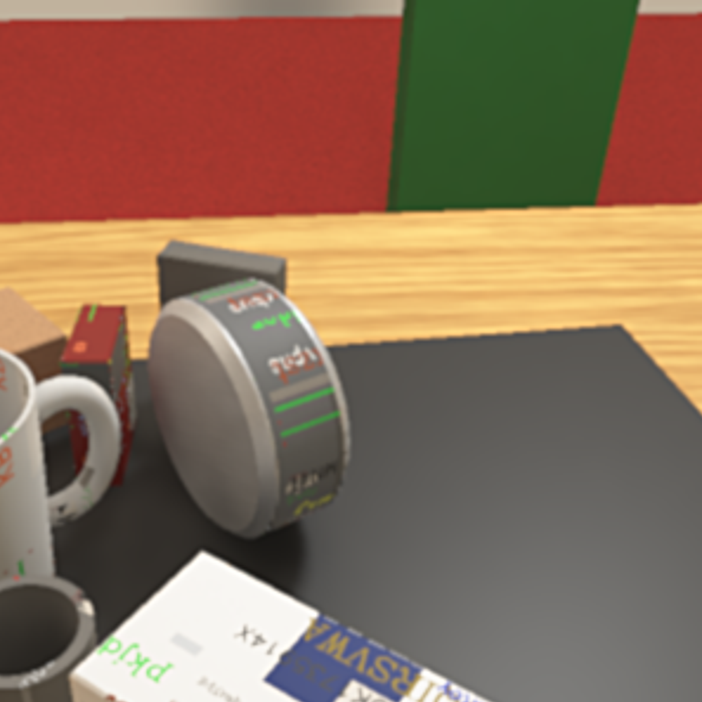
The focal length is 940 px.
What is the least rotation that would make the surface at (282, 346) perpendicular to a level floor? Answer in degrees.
~59 deg
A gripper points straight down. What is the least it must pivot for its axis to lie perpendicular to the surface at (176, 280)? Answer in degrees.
~90 deg
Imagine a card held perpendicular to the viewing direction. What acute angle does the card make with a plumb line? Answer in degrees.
~32 deg
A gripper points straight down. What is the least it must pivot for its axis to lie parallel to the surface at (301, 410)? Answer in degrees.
~31 deg
